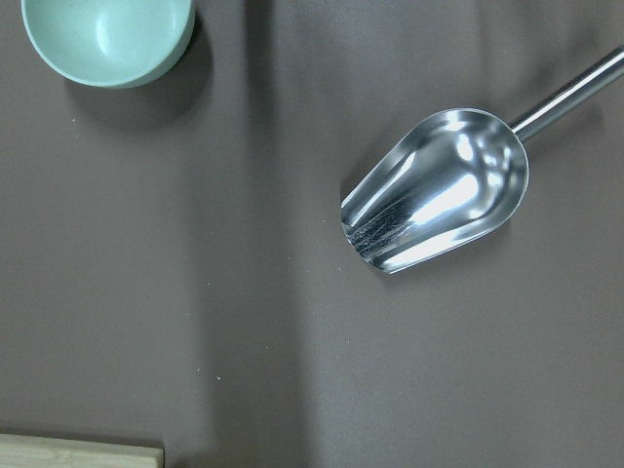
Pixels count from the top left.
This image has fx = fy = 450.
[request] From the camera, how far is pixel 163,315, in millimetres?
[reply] 394 millimetres.
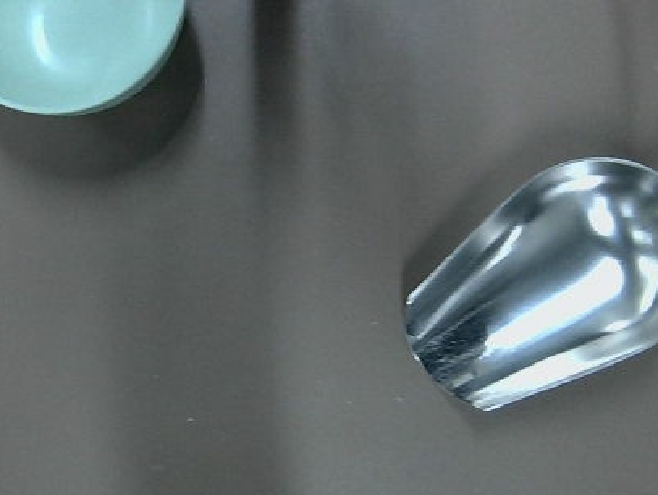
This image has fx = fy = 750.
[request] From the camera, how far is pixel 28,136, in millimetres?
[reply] 414 millimetres.
